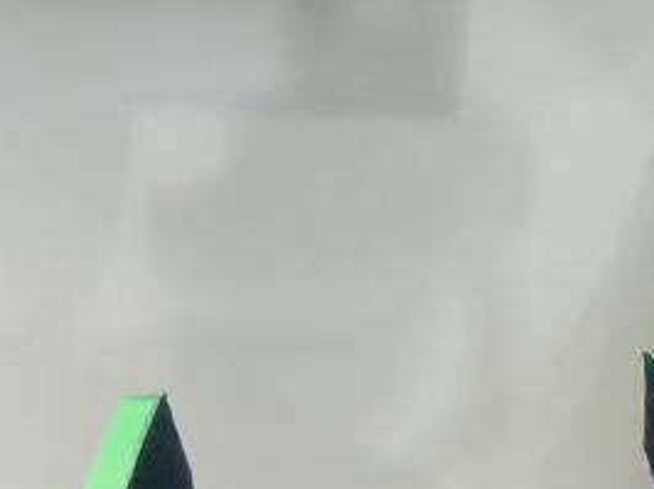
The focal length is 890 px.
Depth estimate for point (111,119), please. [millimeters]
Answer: 366 mm
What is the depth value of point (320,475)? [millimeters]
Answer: 403 mm
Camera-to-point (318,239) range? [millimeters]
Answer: 380 mm
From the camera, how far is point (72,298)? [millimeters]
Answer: 382 mm
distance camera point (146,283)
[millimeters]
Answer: 381 mm
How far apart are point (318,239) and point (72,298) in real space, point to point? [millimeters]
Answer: 111 mm
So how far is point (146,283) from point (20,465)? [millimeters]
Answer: 112 mm
